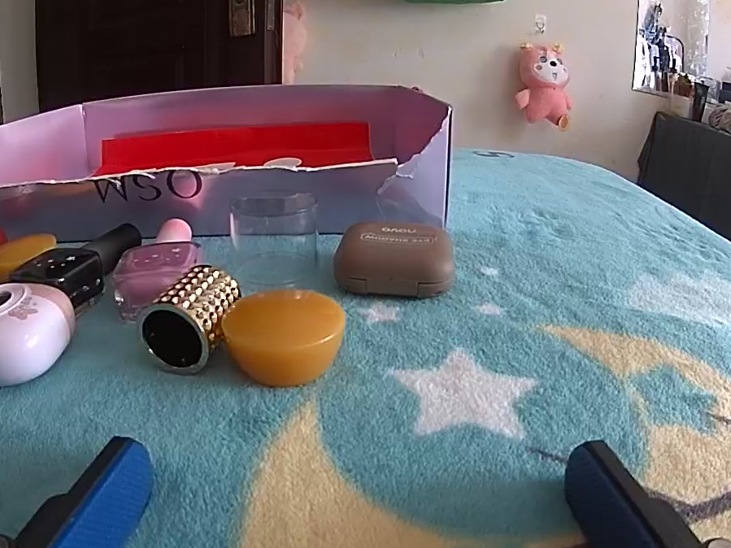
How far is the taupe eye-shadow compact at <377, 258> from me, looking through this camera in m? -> 0.19
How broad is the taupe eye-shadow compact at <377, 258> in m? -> 0.05
